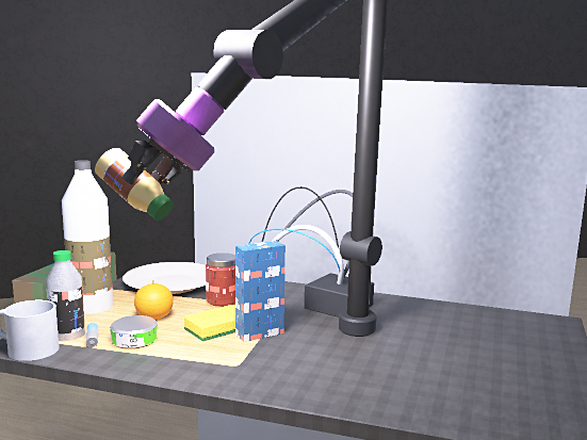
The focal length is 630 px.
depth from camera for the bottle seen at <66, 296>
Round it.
117 cm

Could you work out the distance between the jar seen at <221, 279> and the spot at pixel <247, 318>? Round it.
19 cm

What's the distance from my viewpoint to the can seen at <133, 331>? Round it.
115 cm

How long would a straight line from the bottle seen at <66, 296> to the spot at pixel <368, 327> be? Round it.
57 cm

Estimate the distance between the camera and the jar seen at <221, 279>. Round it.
135 cm

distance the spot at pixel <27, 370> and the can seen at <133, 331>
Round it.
19 cm

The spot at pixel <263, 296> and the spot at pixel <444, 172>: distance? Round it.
70 cm

